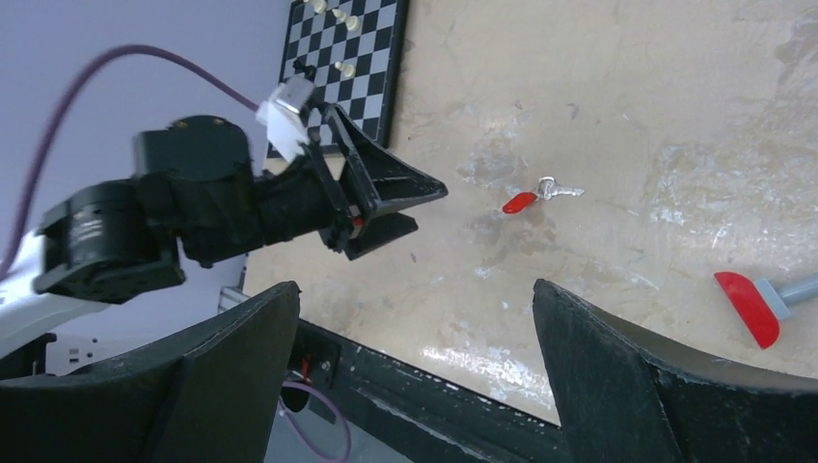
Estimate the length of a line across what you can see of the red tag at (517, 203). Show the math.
Real size ~ 4.0 cm
Opposite edges: (505, 212), (534, 192)
Size in pixels = sqrt((534 - 505)**2 + (212 - 192)**2) = 35 px
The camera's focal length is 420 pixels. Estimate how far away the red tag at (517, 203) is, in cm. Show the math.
Depth = focal length * real size / size in pixels = 420 * 4.0 / 35 = 48.0 cm
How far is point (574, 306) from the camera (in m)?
0.11
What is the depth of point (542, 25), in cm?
49.7
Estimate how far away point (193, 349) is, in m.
0.08
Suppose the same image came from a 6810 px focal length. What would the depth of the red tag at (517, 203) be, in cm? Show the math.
Depth = focal length * real size / size in pixels = 6810 * 4.0 / 35 = 778.3 cm
